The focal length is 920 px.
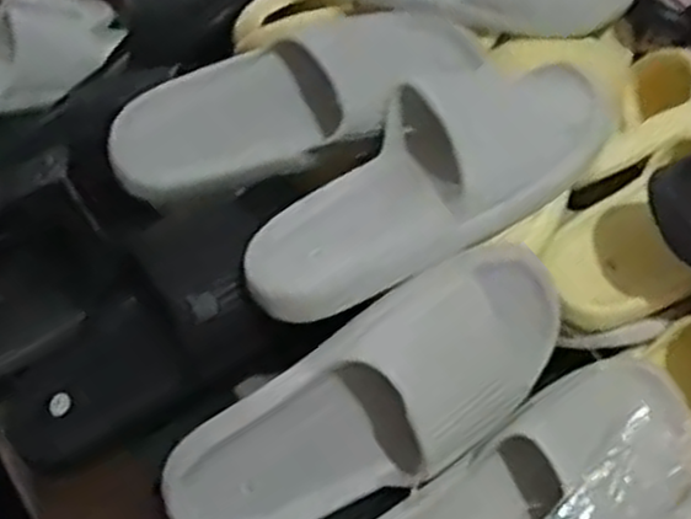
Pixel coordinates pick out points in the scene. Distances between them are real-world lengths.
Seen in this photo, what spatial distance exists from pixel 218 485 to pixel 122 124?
258 millimetres

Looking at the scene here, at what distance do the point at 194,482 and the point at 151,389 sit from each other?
8.3 centimetres

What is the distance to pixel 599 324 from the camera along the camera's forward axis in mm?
621

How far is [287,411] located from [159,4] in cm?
47.5

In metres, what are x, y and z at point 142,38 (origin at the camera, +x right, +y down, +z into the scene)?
(-0.195, -0.211, 0.876)

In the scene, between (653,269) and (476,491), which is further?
(653,269)

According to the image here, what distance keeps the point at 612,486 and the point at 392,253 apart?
0.622ft

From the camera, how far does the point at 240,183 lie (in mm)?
653

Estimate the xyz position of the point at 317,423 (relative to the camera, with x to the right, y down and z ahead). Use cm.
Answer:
(-1.7, 9.9, 57.0)

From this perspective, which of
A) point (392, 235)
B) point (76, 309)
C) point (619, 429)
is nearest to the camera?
point (619, 429)

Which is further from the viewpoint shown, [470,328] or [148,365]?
[148,365]

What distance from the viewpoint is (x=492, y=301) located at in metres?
0.563

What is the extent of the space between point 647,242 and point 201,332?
12.33 inches

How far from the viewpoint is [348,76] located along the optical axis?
0.635 metres

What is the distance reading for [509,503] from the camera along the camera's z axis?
551 mm

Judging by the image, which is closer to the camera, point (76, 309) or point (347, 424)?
point (347, 424)

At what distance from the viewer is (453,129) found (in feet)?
2.031

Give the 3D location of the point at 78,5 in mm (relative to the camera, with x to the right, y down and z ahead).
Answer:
(-294, -279, 1005)

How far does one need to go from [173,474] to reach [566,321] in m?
0.272

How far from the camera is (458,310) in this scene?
21.93 inches

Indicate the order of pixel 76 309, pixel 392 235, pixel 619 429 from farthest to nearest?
pixel 76 309, pixel 392 235, pixel 619 429

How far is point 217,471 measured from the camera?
571 millimetres

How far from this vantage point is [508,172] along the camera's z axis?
0.606m
